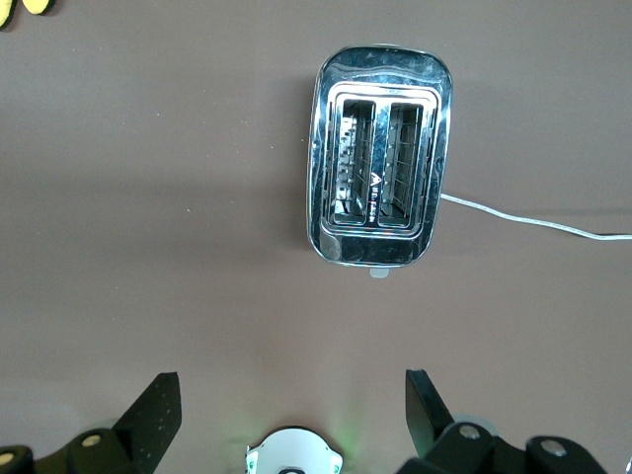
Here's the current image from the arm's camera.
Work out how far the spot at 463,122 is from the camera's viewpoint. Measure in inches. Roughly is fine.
approx. 23in
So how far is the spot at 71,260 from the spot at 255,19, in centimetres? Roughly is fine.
approx. 50cm
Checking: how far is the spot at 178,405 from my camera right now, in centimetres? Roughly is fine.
approx. 15cm
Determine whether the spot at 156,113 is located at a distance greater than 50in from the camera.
no
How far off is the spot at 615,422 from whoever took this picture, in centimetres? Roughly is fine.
approx. 73cm
